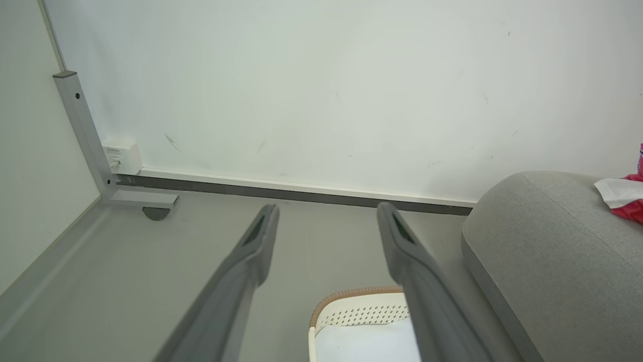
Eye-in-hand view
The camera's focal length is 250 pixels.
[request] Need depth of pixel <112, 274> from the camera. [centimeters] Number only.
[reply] 54.8
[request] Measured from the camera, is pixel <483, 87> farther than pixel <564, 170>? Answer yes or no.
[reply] No.
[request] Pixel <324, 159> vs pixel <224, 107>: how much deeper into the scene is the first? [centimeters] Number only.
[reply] 11.5
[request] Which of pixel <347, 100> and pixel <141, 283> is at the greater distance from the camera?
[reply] pixel <347, 100>
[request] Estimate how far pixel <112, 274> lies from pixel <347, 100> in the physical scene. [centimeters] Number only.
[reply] 72.9
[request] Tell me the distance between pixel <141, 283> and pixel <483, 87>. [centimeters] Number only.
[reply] 101.9
